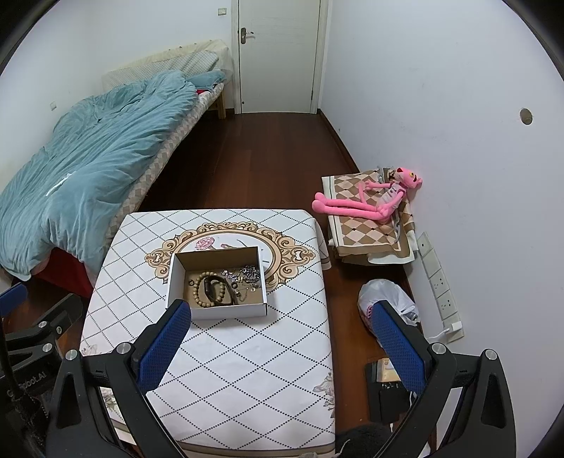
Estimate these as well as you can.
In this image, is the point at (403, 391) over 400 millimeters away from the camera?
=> Yes.
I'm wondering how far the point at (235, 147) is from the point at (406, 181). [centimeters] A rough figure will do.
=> Estimated: 139 centimeters.
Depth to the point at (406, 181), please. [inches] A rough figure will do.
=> Roughly 30 inches.
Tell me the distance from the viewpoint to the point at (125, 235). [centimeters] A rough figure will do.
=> 51 centimeters from the camera.
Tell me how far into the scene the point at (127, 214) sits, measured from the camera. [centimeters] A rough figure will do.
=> Somewhere near 61 centimeters.
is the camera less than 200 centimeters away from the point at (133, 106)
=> Yes.
